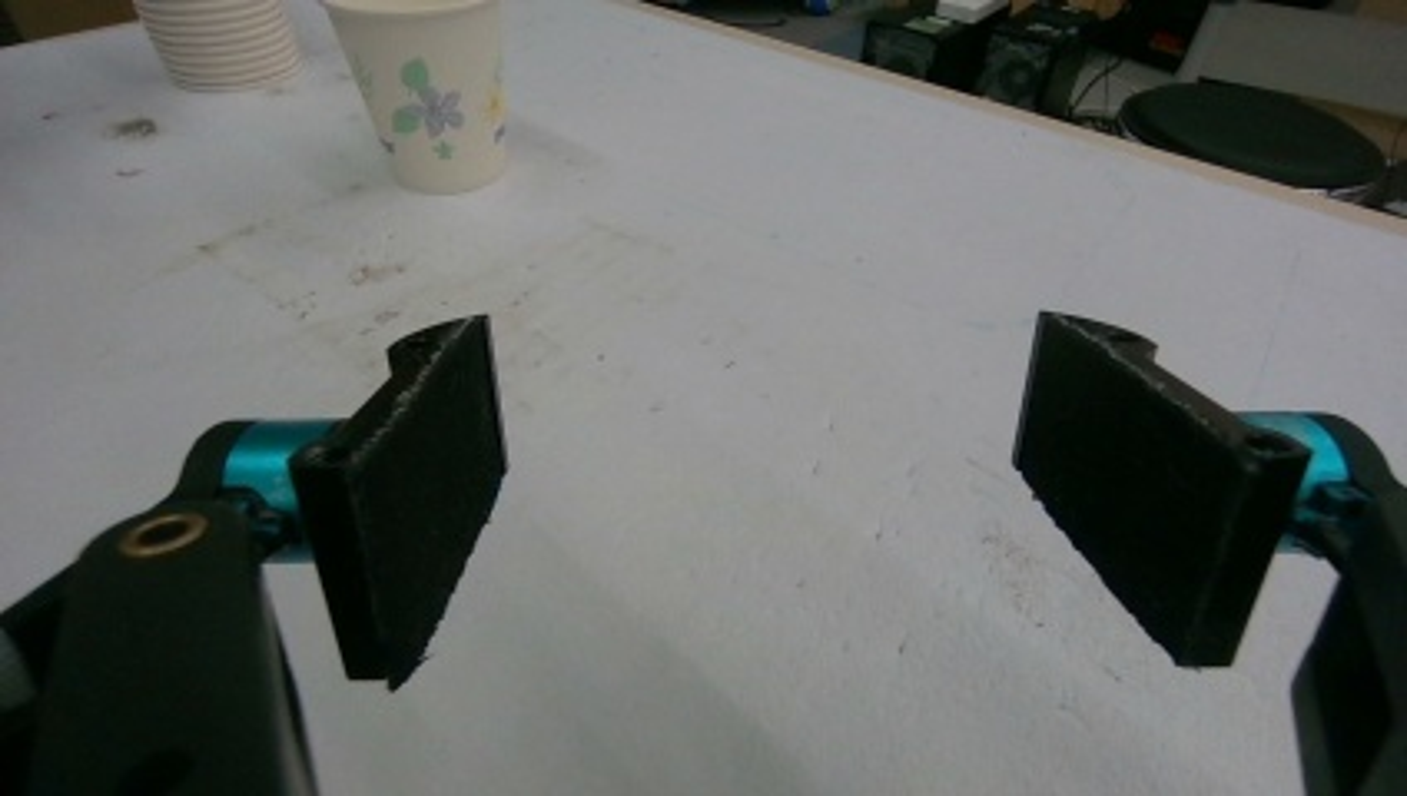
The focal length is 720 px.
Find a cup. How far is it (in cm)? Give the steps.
Pixel: (423, 44)
Edge pixels: (364, 98), (503, 92)
Span in the image = √((503 − 364)² + (98 − 92)²) = 139 px
True span ≈ 5.7 cm
Depth = focal length × true span / span in the image = 720 × 5.7 / 139 = 29.5 cm
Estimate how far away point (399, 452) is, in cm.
7.9
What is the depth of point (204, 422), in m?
0.222
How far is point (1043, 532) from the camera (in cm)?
20.0
